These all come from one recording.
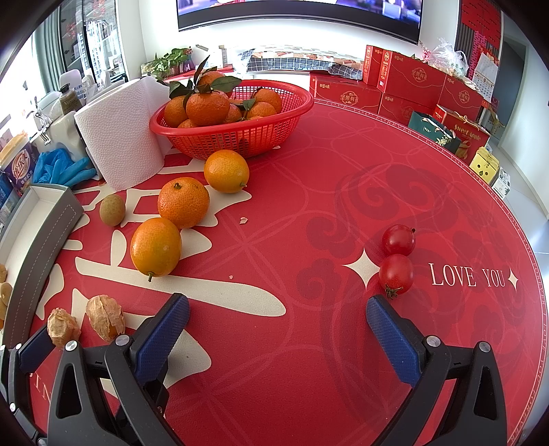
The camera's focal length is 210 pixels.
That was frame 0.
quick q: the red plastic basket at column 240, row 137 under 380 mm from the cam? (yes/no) Yes
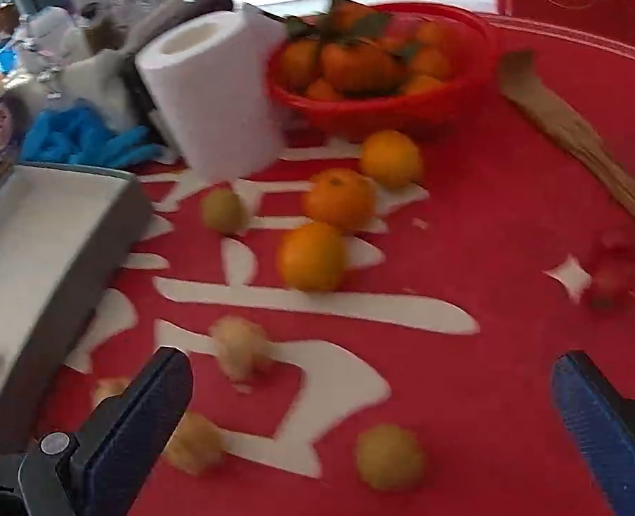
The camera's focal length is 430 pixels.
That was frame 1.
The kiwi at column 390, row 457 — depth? The kiwi at column 390, row 457 sits about 144 mm away.
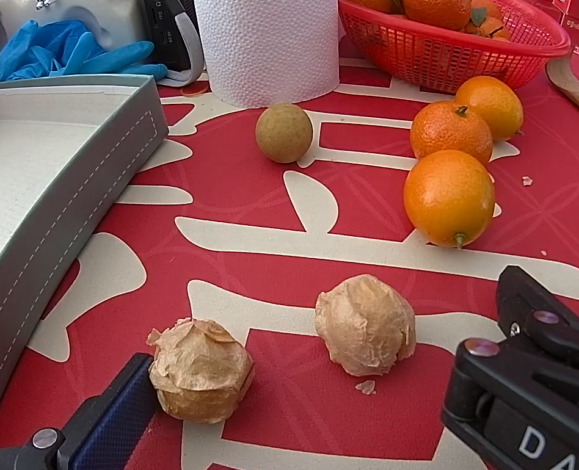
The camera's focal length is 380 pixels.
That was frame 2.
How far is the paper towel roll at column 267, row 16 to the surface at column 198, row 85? Somewhere around 81 mm.
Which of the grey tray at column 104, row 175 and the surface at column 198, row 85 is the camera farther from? That's the surface at column 198, row 85.
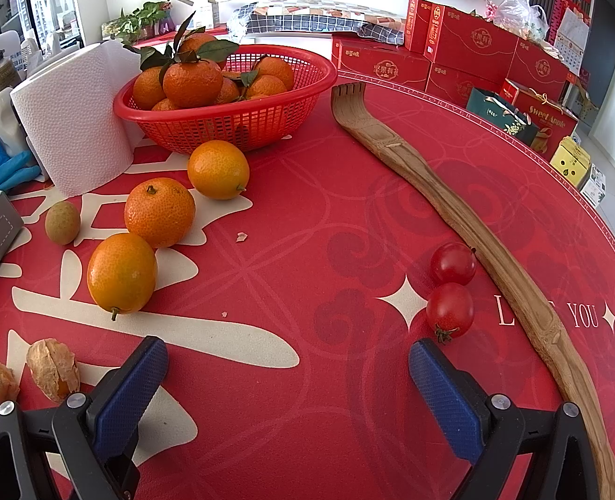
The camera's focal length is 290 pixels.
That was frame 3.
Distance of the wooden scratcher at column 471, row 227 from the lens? 154 mm or so.
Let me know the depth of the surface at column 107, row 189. It's roughly 170 mm from the lens.
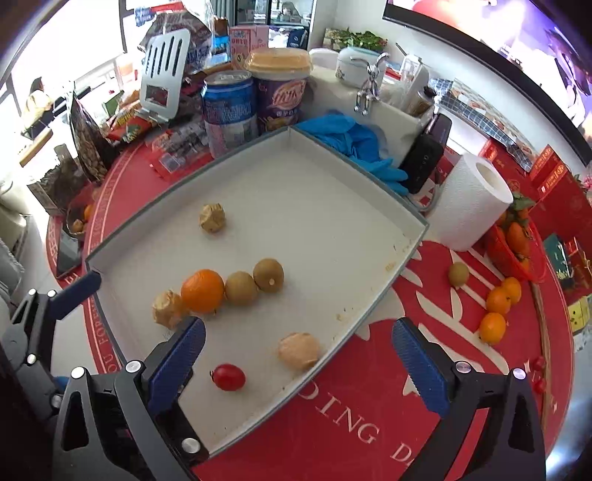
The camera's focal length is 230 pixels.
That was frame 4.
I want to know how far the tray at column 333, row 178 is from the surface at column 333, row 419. Approximately 236 mm.
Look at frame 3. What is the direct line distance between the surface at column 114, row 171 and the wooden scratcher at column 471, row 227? ~245 mm
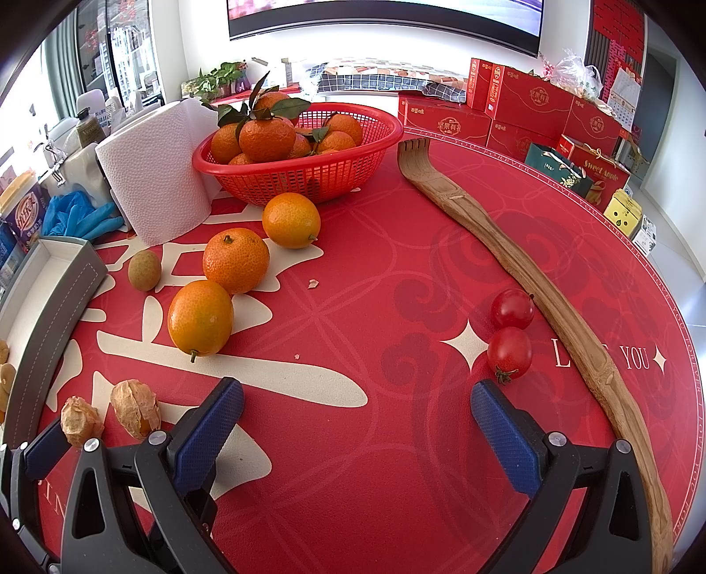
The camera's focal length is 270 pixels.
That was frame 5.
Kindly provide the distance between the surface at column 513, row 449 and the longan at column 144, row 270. Roughly 209 mm in a straight line.
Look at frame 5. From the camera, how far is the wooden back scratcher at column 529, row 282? Roughly 143 mm.
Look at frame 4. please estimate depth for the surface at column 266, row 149 249 mm.
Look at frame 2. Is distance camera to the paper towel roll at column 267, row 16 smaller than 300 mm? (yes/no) Yes
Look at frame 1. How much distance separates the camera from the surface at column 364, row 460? Roughly 149 mm from the viewpoint.
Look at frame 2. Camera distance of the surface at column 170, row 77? 231 mm from the camera.
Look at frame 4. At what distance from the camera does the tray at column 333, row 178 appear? Approximately 247 mm.
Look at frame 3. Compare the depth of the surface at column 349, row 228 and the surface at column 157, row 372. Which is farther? The surface at column 349, row 228 is further.
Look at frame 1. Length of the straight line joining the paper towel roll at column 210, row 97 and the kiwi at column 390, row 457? About 221 mm apart.
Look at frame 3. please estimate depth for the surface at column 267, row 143 Roughly 188 mm.
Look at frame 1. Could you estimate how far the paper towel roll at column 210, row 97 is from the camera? That's 250 mm.
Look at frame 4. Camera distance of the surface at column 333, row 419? About 137 mm from the camera.
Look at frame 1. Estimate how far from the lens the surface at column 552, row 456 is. Roughly 144 mm from the viewpoint.
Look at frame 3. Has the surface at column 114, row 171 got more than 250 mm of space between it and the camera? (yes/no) No
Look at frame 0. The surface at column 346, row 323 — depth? Depth: 108 mm.
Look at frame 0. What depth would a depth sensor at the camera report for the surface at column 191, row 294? Estimated at 117 mm.
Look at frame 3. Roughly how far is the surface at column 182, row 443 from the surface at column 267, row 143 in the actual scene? Around 182 mm, point to point.
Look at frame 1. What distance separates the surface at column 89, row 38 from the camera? The surface at column 89, row 38 sits about 283 mm away.
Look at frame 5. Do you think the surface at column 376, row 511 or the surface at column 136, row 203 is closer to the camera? Looks like the surface at column 376, row 511.
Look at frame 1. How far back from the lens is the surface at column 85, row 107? It's 331 mm away.
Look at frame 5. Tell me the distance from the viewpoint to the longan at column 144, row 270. The depth is 135 mm.
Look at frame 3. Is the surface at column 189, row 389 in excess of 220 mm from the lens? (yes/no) No
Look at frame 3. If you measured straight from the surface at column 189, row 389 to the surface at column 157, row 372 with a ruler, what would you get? It's about 15 mm.
